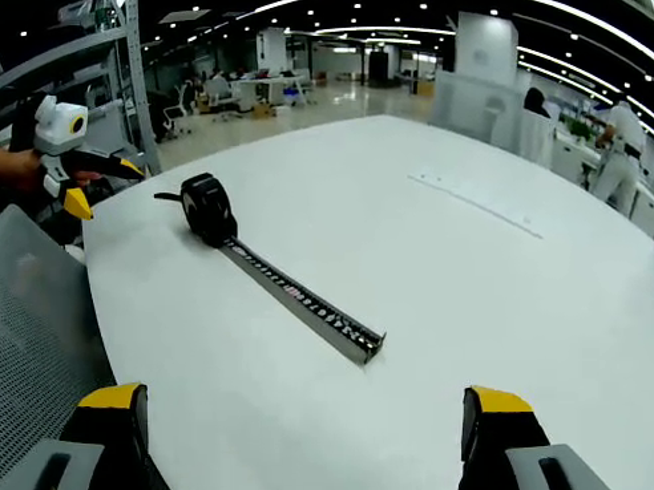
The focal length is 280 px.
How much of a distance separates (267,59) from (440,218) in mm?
6043

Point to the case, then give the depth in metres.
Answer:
[206,206], 0.331 metres

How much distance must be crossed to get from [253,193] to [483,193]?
0.423 metres

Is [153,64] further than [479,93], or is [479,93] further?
[153,64]

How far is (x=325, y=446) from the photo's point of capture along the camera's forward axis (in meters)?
0.161

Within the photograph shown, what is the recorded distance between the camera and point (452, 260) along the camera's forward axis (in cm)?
31.9

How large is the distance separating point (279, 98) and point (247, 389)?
5.101 metres

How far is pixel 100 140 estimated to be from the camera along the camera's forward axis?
36.00 inches

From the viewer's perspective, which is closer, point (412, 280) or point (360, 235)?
point (412, 280)

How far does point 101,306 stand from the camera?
0.258 meters

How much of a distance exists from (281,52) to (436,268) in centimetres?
625.4

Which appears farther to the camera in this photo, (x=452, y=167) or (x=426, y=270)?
(x=452, y=167)

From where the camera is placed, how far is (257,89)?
4421 mm

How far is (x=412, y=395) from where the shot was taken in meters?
0.192

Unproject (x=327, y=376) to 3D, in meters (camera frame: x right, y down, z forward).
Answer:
(0.002, 0.105, 0.207)

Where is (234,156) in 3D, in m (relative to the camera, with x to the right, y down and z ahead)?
(-0.226, -0.222, 0.646)

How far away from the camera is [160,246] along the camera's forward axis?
1.165 feet

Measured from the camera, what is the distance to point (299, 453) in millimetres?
156
